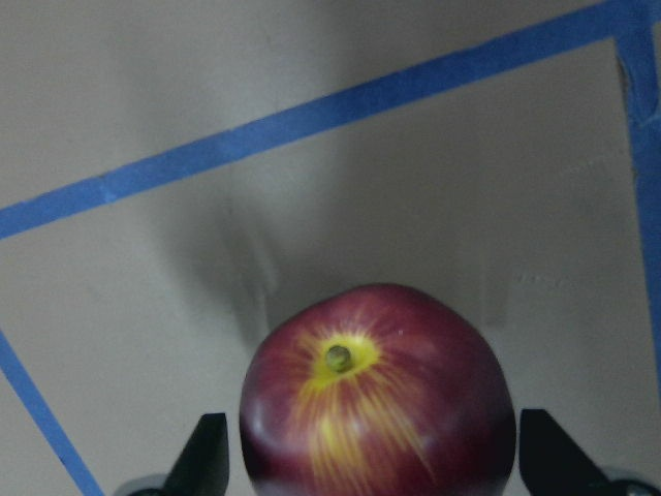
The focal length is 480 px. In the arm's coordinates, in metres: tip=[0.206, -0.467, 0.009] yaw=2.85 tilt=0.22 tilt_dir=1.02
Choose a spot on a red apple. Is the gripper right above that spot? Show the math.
Red apple: pixel (375, 395)
Spot straight below the gripper: (369, 389)
Error right in the picture ≈ 0.000 m
Error up in the picture ≈ 0.030 m
Picture right, in the arm's axes = (cos(yaw), sin(yaw)) = (cos(2.85), sin(2.85)) = (-0.958, 0.287)
Picture up, in the arm's axes = (-sin(yaw), cos(yaw)) = (-0.287, -0.958)
Move = error right × picture right + error up × picture up = 0.000 × (-0.958, 0.287) + 0.030 × (-0.287, -0.958) = (-0.009, -0.029) m
Target = tip + move = (0.206, -0.467) + (-0.009, -0.029) = (0.197, -0.496) m
Length of the move = √((-0.009)² + (-0.029)²) = 0.030 m
Lined up (within 0.02 m)? 0.030 ≥ 0.02, so no
